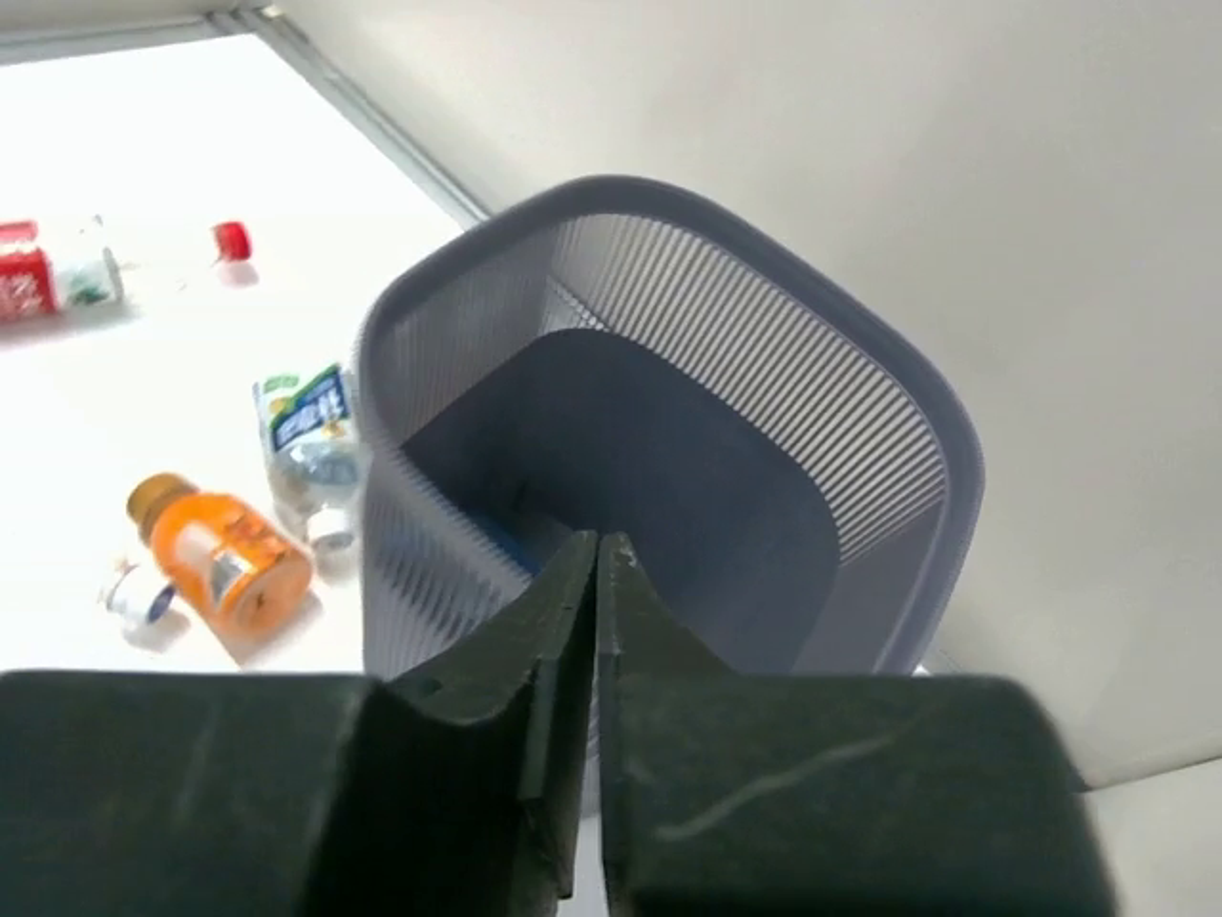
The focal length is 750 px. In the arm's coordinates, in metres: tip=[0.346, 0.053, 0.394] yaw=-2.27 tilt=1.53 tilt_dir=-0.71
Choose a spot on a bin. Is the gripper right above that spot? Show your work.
Bin: at (841, 411)
Where the gripper would land: (390, 859)
Offset right in the image ≈ 0.179 m
Offset up in the image ≈ 0.195 m
Image right, in the arm's axes = (cos(yaw), sin(yaw)) = (cos(-2.27), sin(-2.27)) = (-0.644, -0.765)
Image up, in the arm's axes = (-sin(yaw), cos(yaw)) = (0.765, -0.644)
Move = offset right * image right + offset up * image up = 0.179 * (-0.644, -0.765) + 0.195 * (0.765, -0.644) = (0.034, -0.263) m
Goal = tip + move = (0.346, 0.053) + (0.034, -0.263) = (0.380, -0.210) m
Length of the move = sqrt(0.034^2 + (-0.263)^2) = 0.265 m
Lined up (within 0.02 m)? 0.265 >= 0.02, so no
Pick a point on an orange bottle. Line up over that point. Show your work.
Orange bottle: at (214, 554)
Where the gripper would land: (390, 859)
Offset right in the image ≈ -0.134 m
Offset up in the image ≈ 0.139 m
Image right, in the arm's axes = (cos(yaw), sin(yaw)) = (cos(-2.27), sin(-2.27)) = (-0.644, -0.765)
Image up, in the arm's axes = (-sin(yaw), cos(yaw)) = (0.765, -0.644)
Move = offset right * image right + offset up * image up = -0.134 * (-0.644, -0.765) + 0.139 * (0.765, -0.644) = (0.193, 0.013) m
Goal = tip + move = (0.346, 0.053) + (0.193, 0.013) = (0.539, 0.066) m
Length of the move = sqrt(0.193^2 + 0.013^2) = 0.193 m
Lined up to begin with (within 0.02 m)? 0.193 >= 0.02, so no
